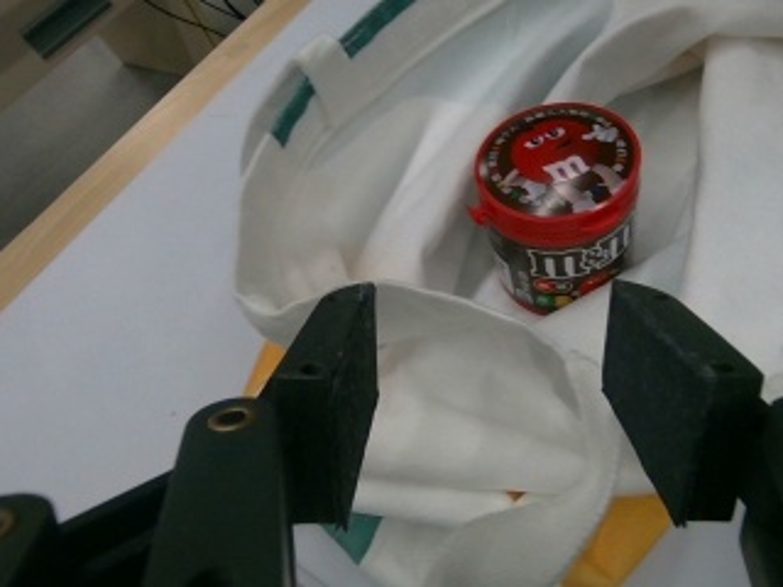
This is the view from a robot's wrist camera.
Is it false that the red lid sits left of the photo's centre?
yes

Which side edge, left or right, would the red lid leave the frame through if it took the longest horizontal path out?
left

